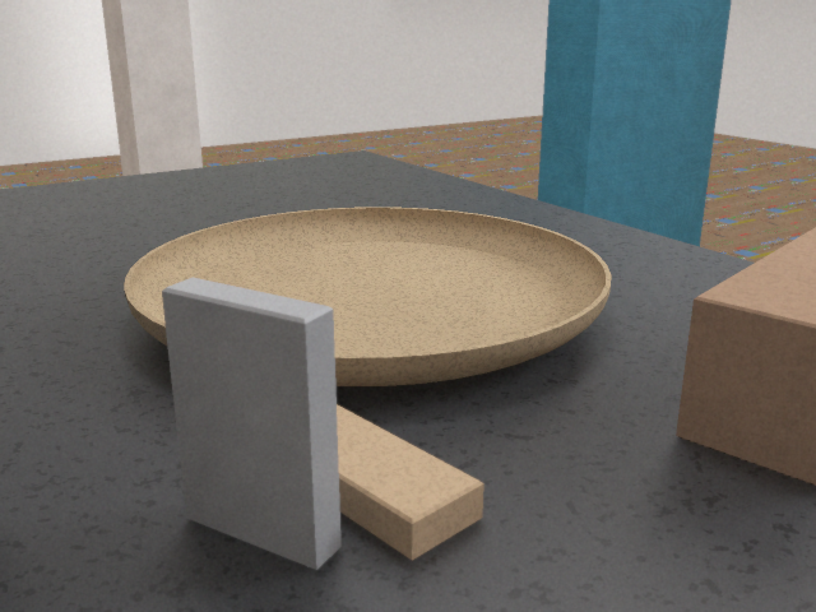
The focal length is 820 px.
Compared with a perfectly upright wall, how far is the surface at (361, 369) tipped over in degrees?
12
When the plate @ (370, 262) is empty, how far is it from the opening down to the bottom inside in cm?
1.6
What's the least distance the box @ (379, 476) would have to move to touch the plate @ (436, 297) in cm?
1.2
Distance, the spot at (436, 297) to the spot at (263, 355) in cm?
18.5
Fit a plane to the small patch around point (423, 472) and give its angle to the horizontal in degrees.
0
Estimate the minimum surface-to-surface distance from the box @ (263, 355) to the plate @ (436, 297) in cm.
5.3
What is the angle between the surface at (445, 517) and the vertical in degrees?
0
